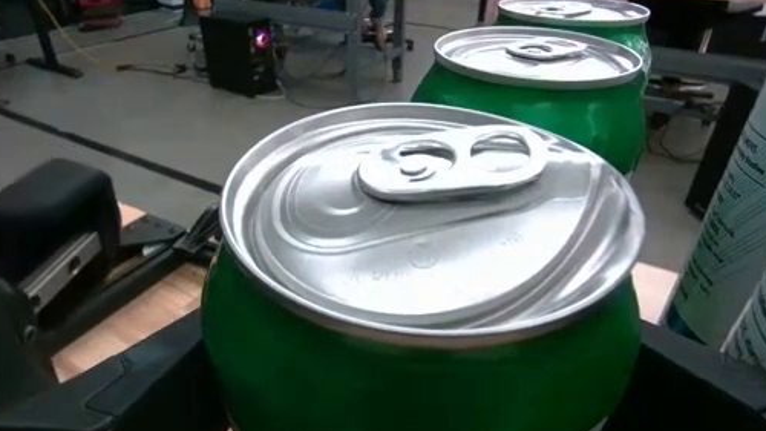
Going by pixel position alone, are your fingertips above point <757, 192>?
No.
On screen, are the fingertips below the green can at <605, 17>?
Yes.
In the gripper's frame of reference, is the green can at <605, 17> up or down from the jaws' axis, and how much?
6.5 centimeters up.
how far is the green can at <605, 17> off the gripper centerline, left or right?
7.1 centimeters to the right.
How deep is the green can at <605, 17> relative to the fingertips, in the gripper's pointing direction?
Roughly 8.8 centimeters.
